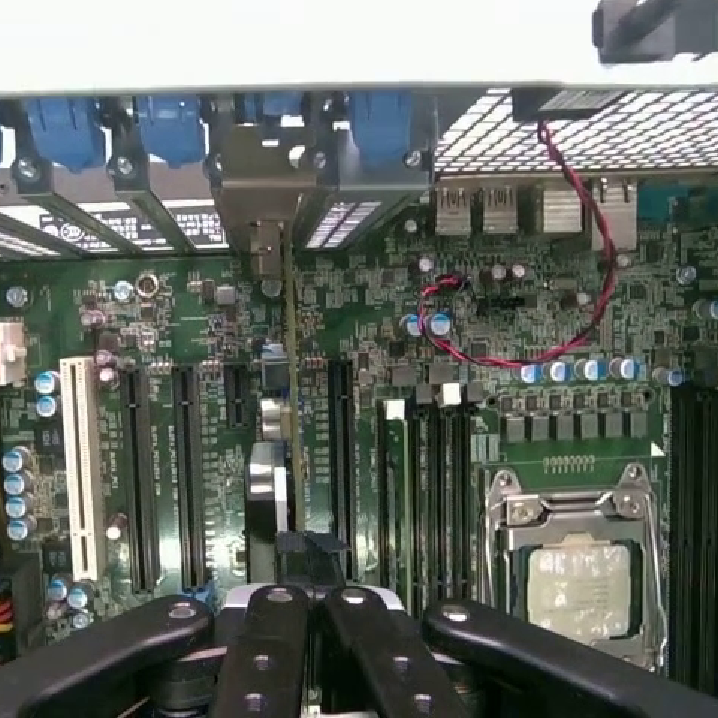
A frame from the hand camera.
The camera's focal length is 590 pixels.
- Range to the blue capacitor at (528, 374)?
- ~23.5 centimeters
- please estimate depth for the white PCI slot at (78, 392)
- ~22.3 centimeters
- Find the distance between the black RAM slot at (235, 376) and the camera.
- ~23.4 centimeters
